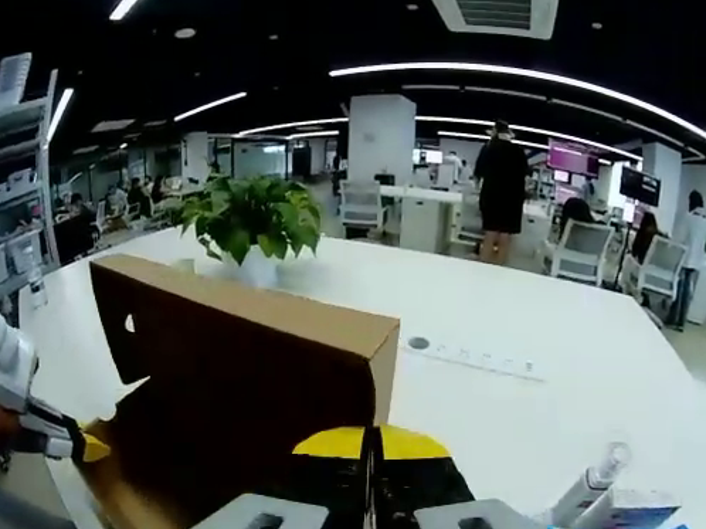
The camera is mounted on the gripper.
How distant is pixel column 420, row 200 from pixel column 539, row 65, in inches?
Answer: 100.9 in
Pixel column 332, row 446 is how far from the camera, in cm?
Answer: 8.4 cm
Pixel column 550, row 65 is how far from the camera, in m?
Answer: 2.603 m
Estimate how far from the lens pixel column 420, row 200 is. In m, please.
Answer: 3.137 m
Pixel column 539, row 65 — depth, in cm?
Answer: 268.8 cm
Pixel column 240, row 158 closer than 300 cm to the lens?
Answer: no
